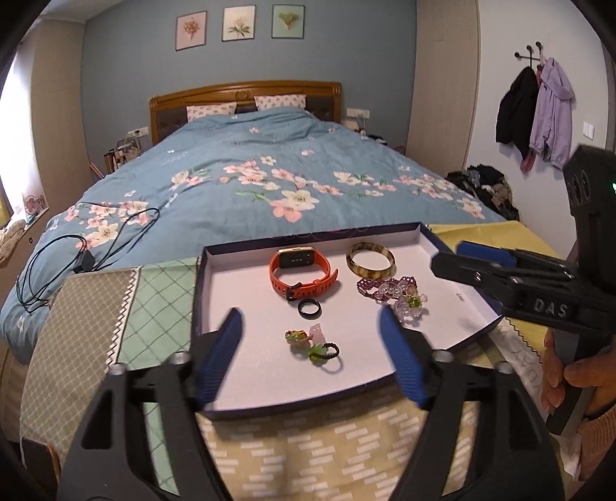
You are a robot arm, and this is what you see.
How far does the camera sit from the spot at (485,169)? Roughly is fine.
Roughly 132 centimeters from the viewpoint.
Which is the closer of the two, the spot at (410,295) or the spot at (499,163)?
The spot at (410,295), it seems.
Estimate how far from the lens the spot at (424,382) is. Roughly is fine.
6 centimeters, roughly.
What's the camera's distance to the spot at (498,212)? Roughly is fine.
Close to 119 centimeters.
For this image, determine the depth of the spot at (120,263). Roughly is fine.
It's 38 centimeters away.
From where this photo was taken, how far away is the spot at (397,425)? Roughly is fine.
14 centimeters from the camera.
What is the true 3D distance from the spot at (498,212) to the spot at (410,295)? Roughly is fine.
It's about 151 centimeters.
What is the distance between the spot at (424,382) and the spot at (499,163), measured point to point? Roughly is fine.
About 197 centimeters apart.
